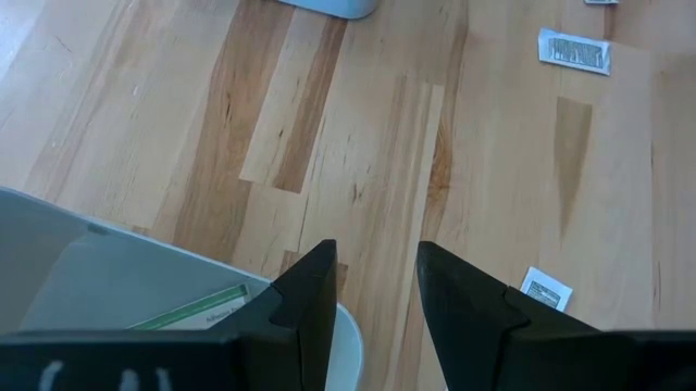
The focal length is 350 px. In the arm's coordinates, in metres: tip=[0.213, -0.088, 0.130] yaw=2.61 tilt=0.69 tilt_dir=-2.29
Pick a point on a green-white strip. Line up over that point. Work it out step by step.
Green-white strip: pixel (191, 307)
Where the gripper would land: (335, 291)
Offset right in the picture ≈ -0.090 m
Offset up in the picture ≈ -0.011 m
Picture right, in the arm's axes = (cos(yaw), sin(yaw)) = (cos(2.61), sin(2.61)) = (-0.862, 0.507)
Picture up, in the arm's axes = (-sin(yaw), cos(yaw)) = (-0.507, -0.862)
Move = offset right × picture right + offset up × picture up = -0.090 × (-0.862, 0.507) + (-0.011) × (-0.507, -0.862) = (0.083, -0.036) m
Target = tip + move = (0.213, -0.088) + (0.083, -0.036) = (0.296, -0.124) m
Length of the move = √(0.083² + (-0.036)²) = 0.090 m
Lined up before the move (within 0.02 m)? 0.090 ≥ 0.02, so no
